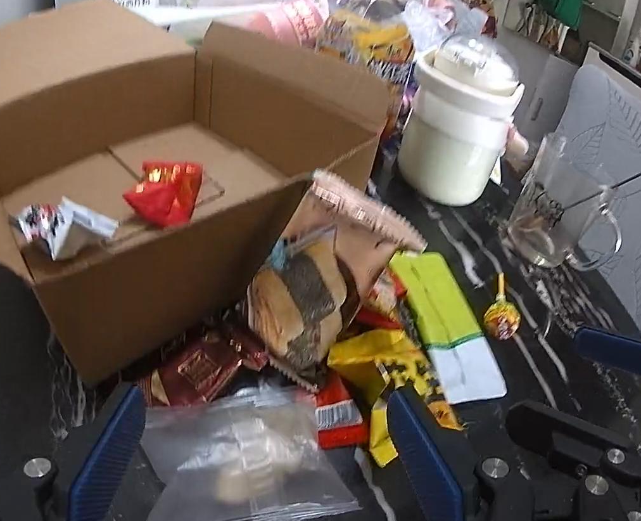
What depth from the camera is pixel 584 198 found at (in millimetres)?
278

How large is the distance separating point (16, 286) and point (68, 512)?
228 millimetres

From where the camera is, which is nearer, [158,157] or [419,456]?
[419,456]

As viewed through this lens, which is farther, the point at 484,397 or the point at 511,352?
the point at 511,352

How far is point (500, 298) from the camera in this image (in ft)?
0.945

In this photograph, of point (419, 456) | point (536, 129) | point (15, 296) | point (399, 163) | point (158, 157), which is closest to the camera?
point (419, 456)

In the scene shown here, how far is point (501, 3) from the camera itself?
1.713 metres

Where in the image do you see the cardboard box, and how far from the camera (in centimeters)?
[159, 289], 17.4 centimeters

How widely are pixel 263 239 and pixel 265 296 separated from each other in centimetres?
3.3

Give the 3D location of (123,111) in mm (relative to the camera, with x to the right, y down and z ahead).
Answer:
(-188, -151, 328)

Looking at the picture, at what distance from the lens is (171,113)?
1.232ft

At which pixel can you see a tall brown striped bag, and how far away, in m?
(315, 293), 0.193 m

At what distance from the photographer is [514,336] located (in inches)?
10.68

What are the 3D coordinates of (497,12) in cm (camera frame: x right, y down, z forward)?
(107.9, -142.7, 175.1)

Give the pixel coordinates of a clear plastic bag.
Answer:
(245, 471)

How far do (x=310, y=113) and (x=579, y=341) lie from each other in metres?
0.251

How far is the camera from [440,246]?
1.077ft

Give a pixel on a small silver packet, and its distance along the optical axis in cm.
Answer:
[61, 231], 20.5 cm

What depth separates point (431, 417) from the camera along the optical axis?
3.86 inches

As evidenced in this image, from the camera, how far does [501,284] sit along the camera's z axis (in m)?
0.304

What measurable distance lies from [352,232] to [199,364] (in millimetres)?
105
